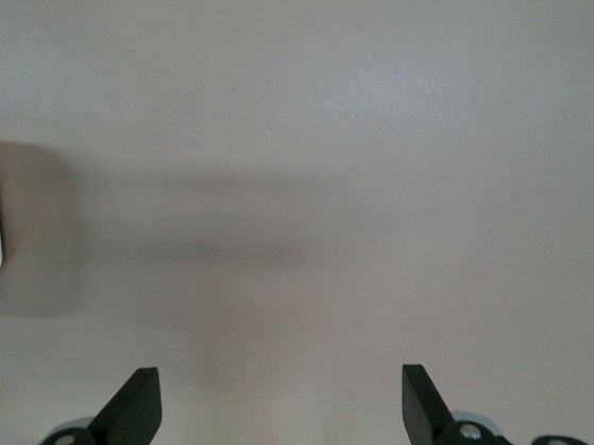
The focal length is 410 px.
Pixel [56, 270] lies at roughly 602mm from the camera.
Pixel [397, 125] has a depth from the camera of 527mm.
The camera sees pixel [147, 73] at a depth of 531mm.
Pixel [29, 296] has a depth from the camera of 614mm.
